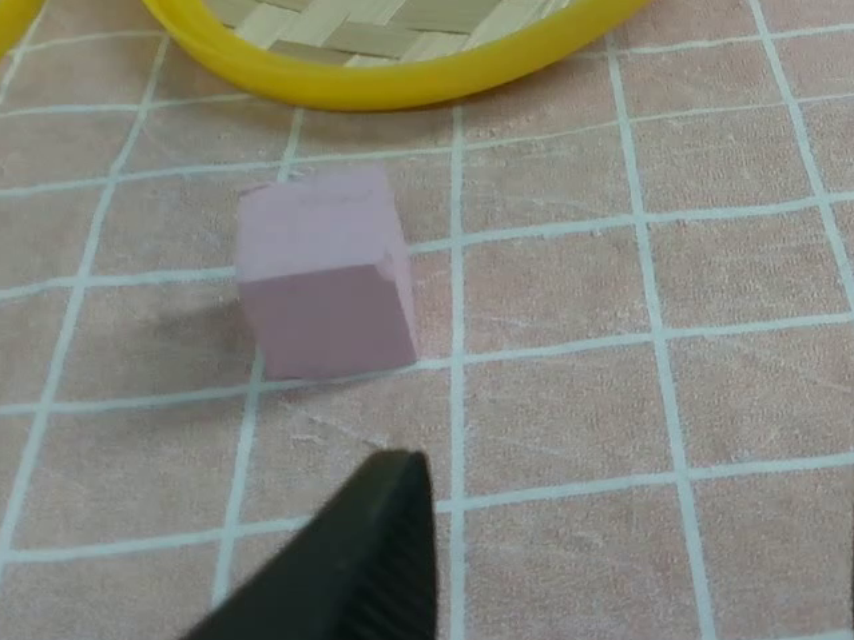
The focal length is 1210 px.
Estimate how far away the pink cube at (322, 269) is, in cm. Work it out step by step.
True span ≈ 4.8 cm
Endpoints: (307, 178), (340, 375)
Span in pixels = √((340 − 307)² + (375 − 178)²) = 200 px
Distance = focal length × true span ÷ span in pixels = 1210 × 4.8 ÷ 200 = 29.0 cm
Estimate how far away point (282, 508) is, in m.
0.262
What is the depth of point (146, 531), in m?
0.260
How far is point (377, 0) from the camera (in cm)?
39.3
